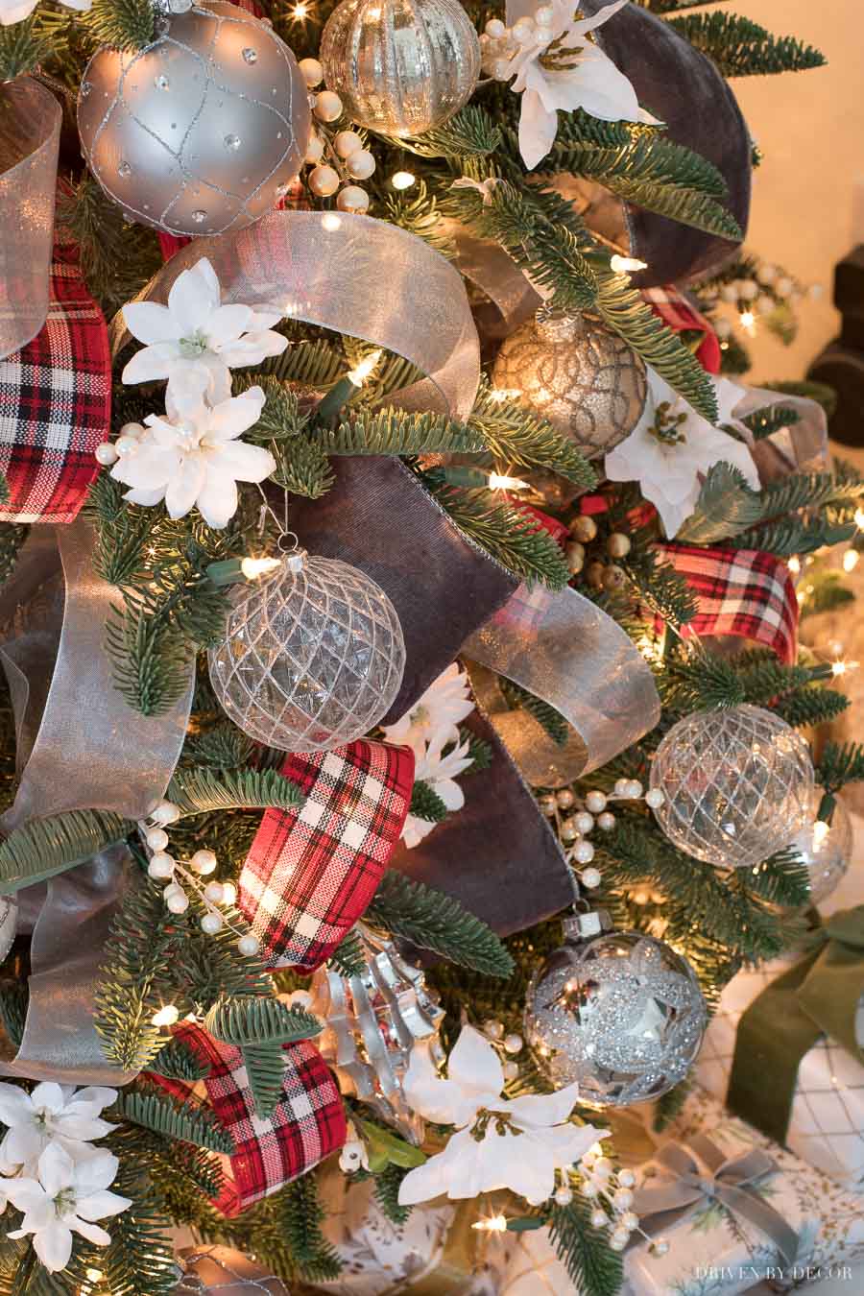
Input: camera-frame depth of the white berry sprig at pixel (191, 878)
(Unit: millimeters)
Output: approx. 1018 millimeters
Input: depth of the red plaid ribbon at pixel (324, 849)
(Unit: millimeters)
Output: approx. 1033 millimeters
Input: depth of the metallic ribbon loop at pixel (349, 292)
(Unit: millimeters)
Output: approx. 933 millimeters
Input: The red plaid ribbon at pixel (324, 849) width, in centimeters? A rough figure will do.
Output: approx. 7 centimeters
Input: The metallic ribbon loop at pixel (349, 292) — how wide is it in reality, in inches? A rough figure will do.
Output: approx. 2 inches
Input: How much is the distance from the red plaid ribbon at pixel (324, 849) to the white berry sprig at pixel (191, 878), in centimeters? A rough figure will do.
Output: approx. 7 centimeters
